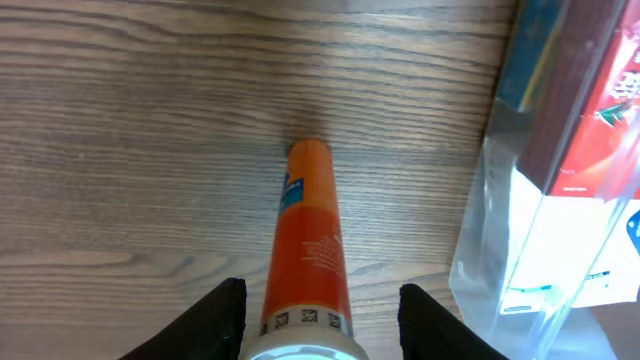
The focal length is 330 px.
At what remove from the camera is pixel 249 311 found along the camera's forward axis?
0.866 feet

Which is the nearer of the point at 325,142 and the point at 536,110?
the point at 536,110

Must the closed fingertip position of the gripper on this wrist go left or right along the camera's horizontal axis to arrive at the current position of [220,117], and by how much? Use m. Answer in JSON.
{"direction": "left", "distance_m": 0.057}

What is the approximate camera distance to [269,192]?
0.691ft

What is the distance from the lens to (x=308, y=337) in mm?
76

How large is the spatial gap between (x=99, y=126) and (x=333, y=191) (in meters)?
0.144

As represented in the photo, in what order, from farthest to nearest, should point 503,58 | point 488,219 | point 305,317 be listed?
point 488,219, point 503,58, point 305,317

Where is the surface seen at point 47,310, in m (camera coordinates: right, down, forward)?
(-0.222, 0.105, 0.260)

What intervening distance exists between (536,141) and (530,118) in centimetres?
1.2

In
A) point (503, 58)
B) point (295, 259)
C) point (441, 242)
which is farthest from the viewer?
point (441, 242)

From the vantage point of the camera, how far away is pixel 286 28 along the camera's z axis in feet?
0.539

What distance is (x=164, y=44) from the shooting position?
16.7 cm

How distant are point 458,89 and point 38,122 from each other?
241 mm

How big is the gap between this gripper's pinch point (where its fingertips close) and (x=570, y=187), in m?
0.115

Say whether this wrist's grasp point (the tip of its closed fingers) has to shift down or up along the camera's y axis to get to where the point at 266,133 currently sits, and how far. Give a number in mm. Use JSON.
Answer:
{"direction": "up", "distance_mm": 62}

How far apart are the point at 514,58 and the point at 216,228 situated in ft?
0.669

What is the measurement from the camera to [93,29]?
16.3cm

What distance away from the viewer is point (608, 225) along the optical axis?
6.76 inches

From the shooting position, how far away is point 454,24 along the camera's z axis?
0.540 ft

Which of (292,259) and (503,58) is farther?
(503,58)

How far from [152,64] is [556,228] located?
23.3 cm

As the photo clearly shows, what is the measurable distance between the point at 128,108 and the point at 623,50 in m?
0.224

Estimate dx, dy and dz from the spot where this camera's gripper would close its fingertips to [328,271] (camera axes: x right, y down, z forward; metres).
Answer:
(0.003, -0.006, 0.006)

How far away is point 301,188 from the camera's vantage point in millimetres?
143

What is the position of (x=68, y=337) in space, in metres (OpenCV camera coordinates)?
(-0.218, 0.135, 0.276)

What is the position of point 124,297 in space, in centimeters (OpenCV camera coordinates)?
(-15.6, 9.2, 25.5)

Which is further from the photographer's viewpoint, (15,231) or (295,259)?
(15,231)
